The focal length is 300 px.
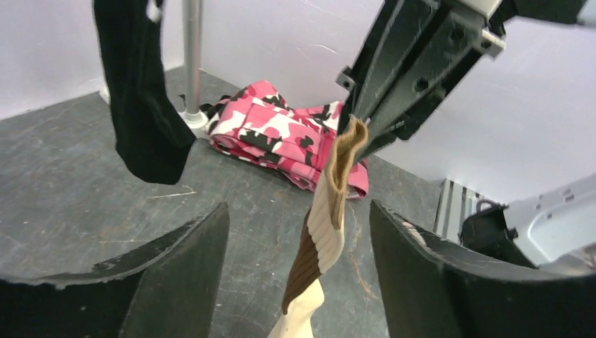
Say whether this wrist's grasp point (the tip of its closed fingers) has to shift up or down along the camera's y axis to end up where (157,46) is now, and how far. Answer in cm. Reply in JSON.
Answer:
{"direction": "up", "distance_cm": 11.0}

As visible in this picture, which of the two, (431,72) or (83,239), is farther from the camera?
(83,239)

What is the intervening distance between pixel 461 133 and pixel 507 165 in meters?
0.115

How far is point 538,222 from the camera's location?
32.8 cm

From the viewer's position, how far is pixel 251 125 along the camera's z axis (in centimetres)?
54.9

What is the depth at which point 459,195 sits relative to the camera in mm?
657

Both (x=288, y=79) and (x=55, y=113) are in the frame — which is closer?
(x=55, y=113)

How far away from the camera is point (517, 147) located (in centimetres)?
60.2

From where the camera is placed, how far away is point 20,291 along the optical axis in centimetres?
4.1

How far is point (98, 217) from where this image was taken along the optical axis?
402 mm

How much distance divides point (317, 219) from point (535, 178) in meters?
0.643

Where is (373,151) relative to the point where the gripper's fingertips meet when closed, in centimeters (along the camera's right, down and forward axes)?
(5.5, -3.3, 8.1)

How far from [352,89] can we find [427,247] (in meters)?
0.180

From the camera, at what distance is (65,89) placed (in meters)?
0.581

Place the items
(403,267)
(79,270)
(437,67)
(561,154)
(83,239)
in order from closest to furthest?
(403,267)
(437,67)
(79,270)
(83,239)
(561,154)

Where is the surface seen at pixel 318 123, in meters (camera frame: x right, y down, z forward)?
(0.034, -0.100, 0.658)

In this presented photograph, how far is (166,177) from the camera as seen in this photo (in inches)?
13.81

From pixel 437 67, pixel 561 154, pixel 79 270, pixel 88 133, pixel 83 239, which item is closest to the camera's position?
pixel 437 67

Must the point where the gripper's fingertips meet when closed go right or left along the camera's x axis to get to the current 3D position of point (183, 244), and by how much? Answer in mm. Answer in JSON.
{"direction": "left", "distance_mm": 34}

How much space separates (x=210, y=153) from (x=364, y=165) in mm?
293

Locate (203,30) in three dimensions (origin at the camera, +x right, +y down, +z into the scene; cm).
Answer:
(-25.8, -36.1, 78.4)

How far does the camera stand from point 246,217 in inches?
18.36

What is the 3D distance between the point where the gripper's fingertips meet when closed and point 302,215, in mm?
354

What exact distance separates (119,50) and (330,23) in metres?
0.478

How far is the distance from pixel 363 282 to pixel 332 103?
1.418ft

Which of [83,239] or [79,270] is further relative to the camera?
[83,239]

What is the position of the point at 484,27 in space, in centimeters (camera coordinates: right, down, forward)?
(11.1, -8.6, 18.3)
